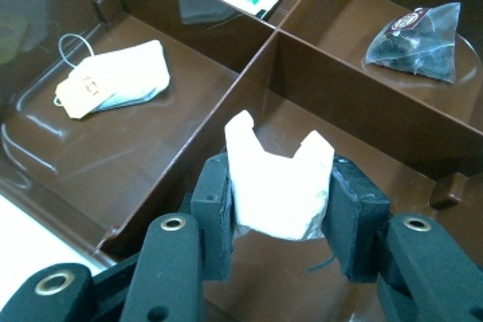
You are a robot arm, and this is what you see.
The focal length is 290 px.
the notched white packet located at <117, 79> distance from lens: 17 centimetres.
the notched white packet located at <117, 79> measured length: 7 centimetres.
